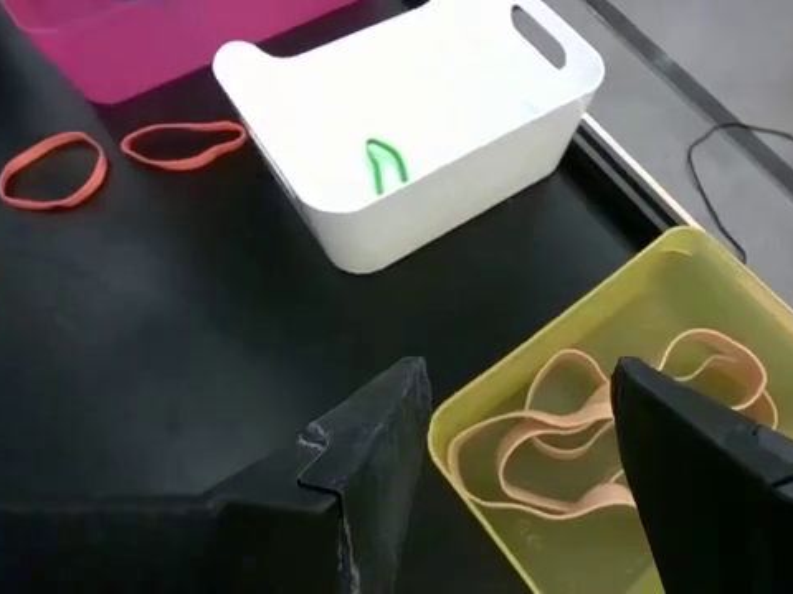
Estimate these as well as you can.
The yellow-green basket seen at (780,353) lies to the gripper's right.
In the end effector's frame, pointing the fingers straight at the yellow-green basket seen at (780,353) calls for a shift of 148 millimeters to the right and 73 millimeters down.
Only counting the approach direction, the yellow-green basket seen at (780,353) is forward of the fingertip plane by 157 millimeters.
